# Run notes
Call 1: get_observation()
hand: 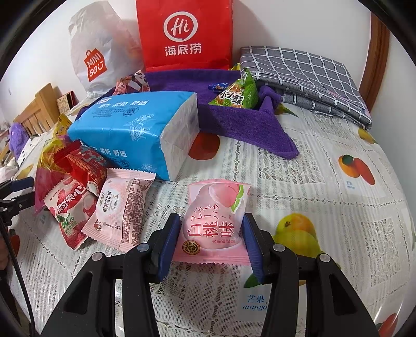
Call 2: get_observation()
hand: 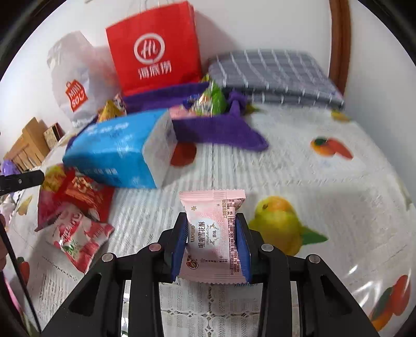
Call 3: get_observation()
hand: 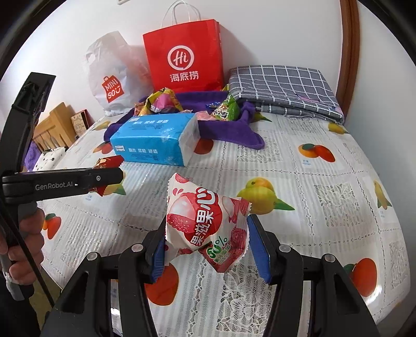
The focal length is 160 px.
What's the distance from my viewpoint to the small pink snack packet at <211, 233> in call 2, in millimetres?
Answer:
106 mm
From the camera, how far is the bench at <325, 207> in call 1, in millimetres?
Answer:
127 mm
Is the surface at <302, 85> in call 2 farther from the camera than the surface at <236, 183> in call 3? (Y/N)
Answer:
Y
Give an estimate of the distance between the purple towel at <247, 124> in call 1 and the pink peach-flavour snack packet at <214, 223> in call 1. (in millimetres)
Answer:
122 mm
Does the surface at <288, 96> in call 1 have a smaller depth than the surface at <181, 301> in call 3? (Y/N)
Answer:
N
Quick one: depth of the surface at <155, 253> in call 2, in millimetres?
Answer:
72 mm
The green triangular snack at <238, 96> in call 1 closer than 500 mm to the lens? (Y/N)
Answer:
Y
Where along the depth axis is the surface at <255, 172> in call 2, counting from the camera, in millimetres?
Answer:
173 mm
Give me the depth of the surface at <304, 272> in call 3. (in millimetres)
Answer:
60 mm
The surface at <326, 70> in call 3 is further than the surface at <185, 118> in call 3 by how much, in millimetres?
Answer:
122 mm
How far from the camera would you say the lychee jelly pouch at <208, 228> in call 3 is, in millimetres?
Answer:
91 mm
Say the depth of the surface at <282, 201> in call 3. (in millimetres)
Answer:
195 mm
